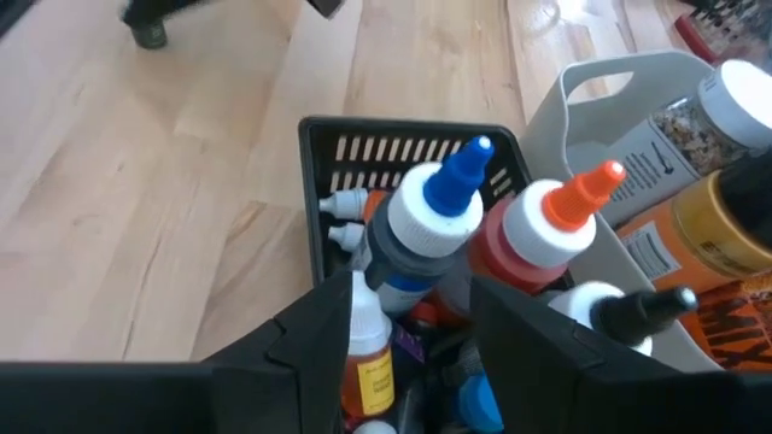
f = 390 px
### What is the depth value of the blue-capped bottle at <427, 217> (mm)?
114 mm

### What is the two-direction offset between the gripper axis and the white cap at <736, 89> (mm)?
right: 151 mm, up: 49 mm

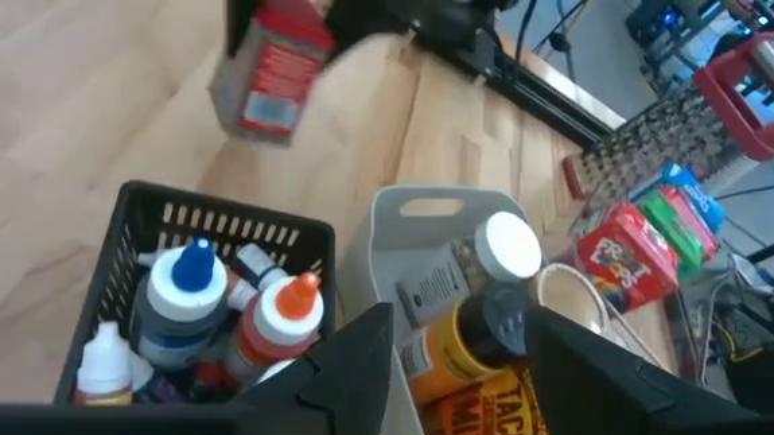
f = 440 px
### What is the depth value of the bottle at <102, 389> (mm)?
166 mm

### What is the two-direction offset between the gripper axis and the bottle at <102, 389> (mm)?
left: 135 mm, down: 54 mm

